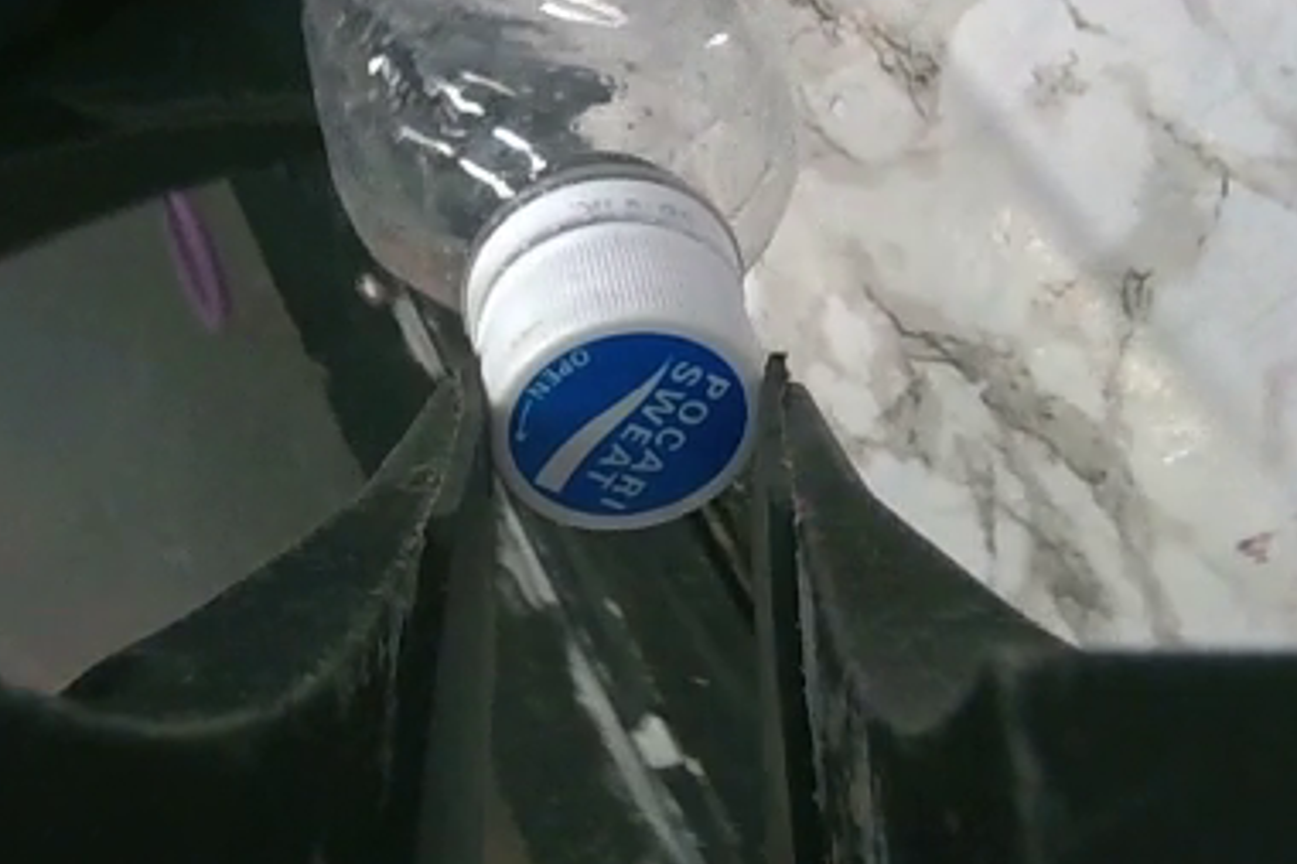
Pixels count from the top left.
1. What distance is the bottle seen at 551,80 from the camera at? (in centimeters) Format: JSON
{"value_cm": 15.9}
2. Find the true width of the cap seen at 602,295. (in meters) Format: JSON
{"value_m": 0.027}
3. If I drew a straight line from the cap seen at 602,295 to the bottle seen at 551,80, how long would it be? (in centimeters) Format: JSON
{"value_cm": 3.8}
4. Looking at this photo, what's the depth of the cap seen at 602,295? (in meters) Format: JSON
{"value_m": 0.132}
